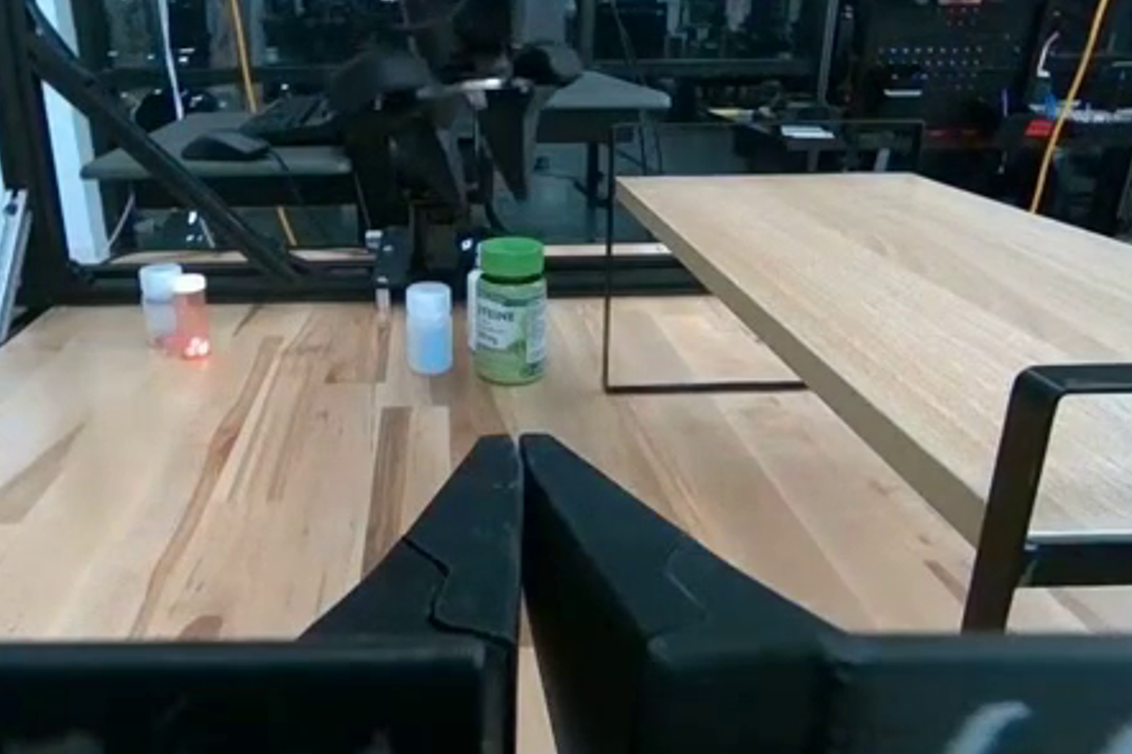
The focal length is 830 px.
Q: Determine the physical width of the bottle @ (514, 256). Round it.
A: Close to 5 centimetres.
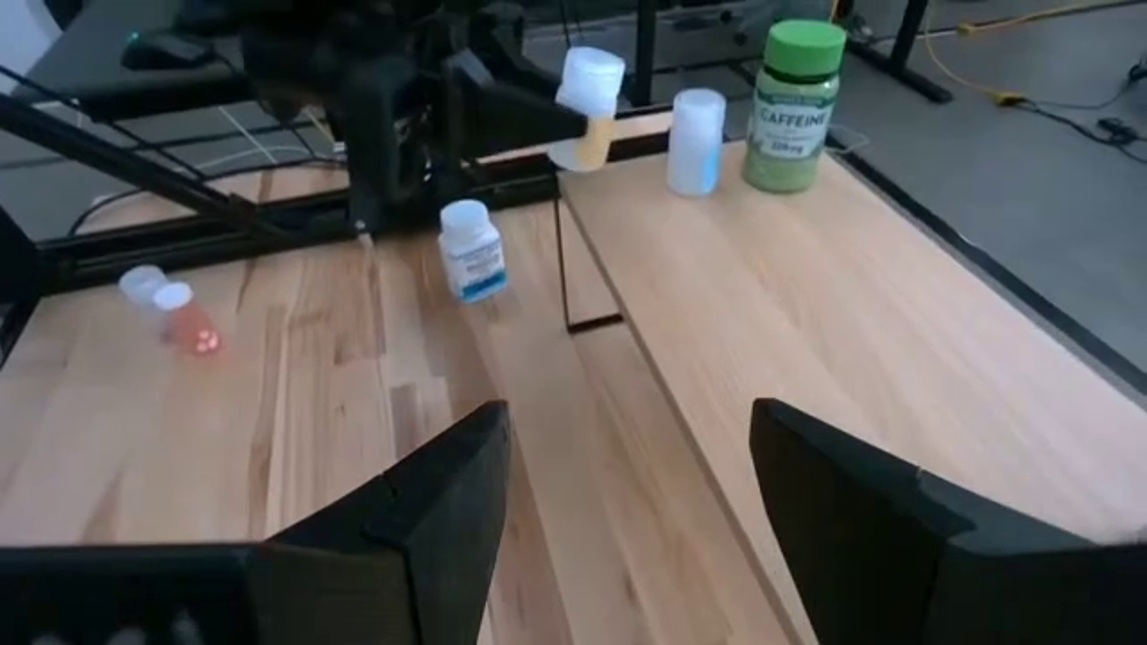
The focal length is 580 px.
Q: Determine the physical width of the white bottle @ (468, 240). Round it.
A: Close to 5 centimetres.
